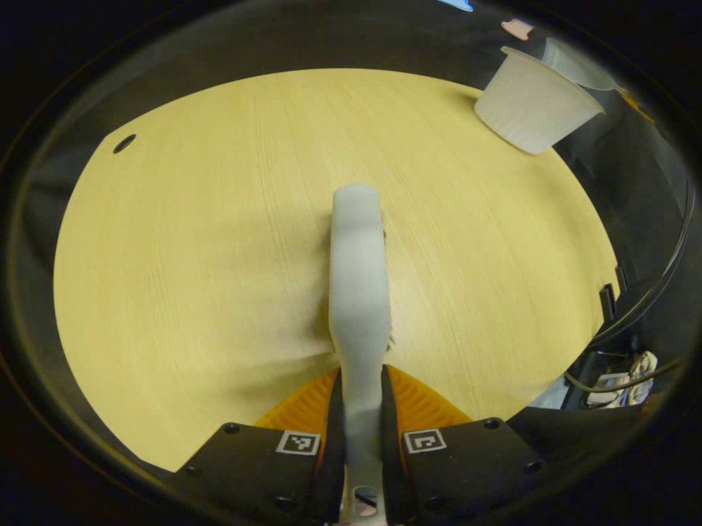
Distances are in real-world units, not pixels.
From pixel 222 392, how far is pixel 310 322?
0.102 meters

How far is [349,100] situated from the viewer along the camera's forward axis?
0.735ft

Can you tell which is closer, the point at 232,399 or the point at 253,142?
the point at 232,399

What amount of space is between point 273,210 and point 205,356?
144mm

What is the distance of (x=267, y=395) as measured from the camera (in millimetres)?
139

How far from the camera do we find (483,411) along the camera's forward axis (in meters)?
0.148

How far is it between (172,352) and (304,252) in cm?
15.2

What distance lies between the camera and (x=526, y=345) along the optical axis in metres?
0.168

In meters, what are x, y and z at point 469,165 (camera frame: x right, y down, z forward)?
(0.134, -0.127, 0.216)

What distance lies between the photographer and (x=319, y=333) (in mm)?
156

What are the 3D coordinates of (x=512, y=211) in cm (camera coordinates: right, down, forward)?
(17.7, -6.6, 20.5)

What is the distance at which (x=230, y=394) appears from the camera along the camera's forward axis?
135 millimetres

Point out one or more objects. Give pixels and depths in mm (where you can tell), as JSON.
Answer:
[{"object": "wooden desktop", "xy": [207, 256], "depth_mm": 159}, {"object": "small broom", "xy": [358, 280]}, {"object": "bin", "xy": [534, 102]}]

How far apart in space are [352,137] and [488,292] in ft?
0.704

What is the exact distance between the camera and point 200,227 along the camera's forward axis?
0.165 m

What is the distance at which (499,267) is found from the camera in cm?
18.5
